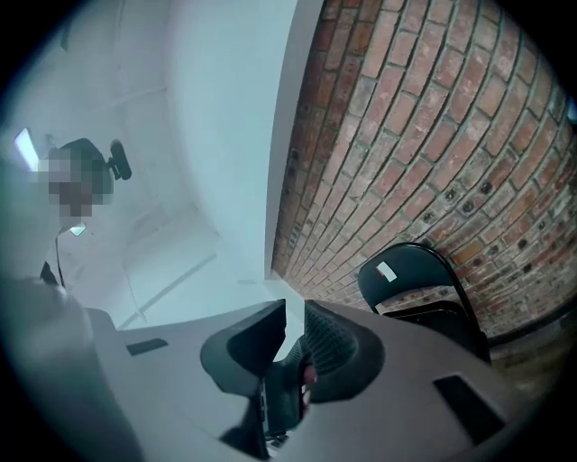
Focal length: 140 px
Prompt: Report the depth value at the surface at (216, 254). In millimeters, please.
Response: Roughly 1529mm.

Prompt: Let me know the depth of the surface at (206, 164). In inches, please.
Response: That's 30.5in.

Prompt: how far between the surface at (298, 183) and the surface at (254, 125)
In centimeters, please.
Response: It's about 28.4cm.

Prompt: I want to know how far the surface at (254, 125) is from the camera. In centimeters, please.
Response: The depth is 35.6cm.

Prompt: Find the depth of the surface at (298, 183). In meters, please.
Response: Its depth is about 0.562m.

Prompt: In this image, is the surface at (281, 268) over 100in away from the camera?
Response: No

